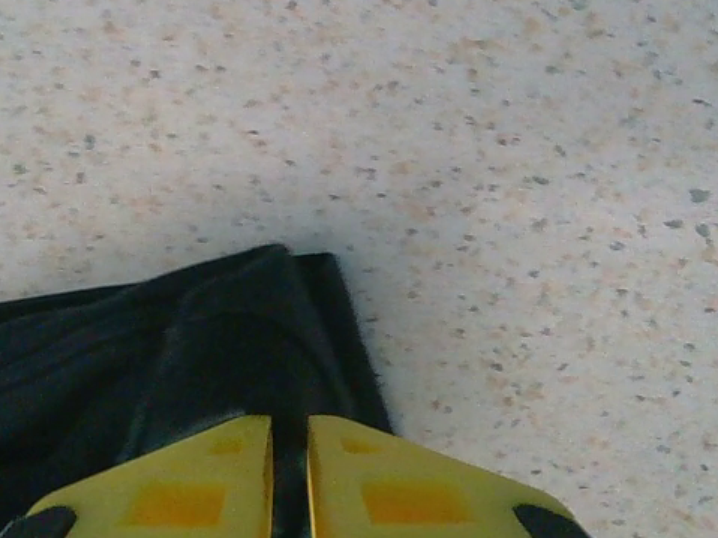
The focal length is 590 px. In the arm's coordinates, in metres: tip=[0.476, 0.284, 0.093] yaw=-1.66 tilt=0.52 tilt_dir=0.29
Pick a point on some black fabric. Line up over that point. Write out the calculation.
Black fabric: pixel (99, 385)
Going straight down, the gripper lands at: (342, 355)
Error right in the image ≈ -0.071 m
Error up in the image ≈ -0.010 m
Image right, in the arm's axes = (cos(yaw), sin(yaw)) = (cos(-1.66), sin(-1.66)) = (-0.089, -0.996)
Image up, in the arm's axes = (-sin(yaw), cos(yaw)) = (0.996, -0.089)
Move = error right × image right + error up × image up = -0.071 × (-0.089, -0.996) + (-0.010) × (0.996, -0.089) = (-0.004, 0.072) m
New position = tip + move = (0.476, 0.284) + (-0.004, 0.072) = (0.472, 0.356) m
Distance to move = √((-0.004)² + 0.072²) = 0.072 m
Lined up to begin with (within 0.02 m)? 0.072 ≥ 0.02, so no
